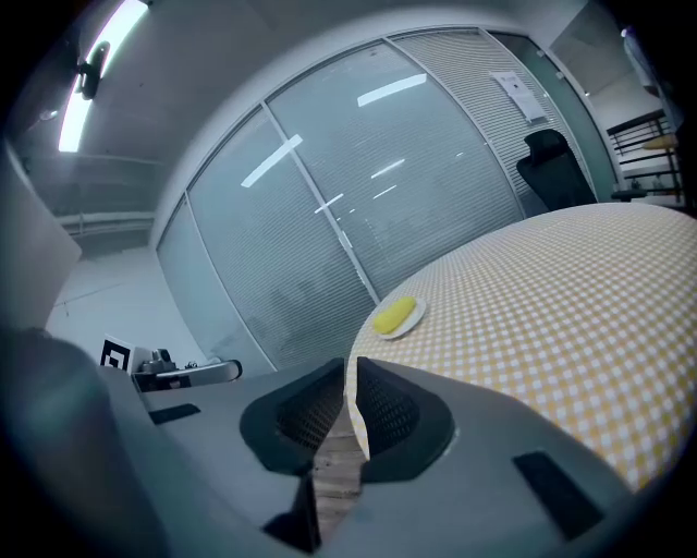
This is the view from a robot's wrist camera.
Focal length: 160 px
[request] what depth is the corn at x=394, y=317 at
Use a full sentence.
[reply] The corn at x=394, y=317 is at a depth of 39.7 centimetres.
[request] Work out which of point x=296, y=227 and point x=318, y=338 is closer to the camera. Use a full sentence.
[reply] Of point x=296, y=227 and point x=318, y=338, the one in front from the camera's view is point x=296, y=227.
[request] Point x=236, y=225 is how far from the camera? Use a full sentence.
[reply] The z-distance from the camera to point x=236, y=225 is 105.2 centimetres.
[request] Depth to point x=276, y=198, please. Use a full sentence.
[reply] Point x=276, y=198 sits 95.6 centimetres from the camera.
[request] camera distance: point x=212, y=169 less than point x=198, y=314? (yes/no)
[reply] Yes
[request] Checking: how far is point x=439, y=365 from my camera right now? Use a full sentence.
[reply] From the lens, point x=439, y=365 is about 22.7 centimetres away.
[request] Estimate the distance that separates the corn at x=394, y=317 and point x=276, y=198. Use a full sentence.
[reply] Measured in 3D, the distance from the corn at x=394, y=317 to point x=276, y=198 is 102.2 centimetres.
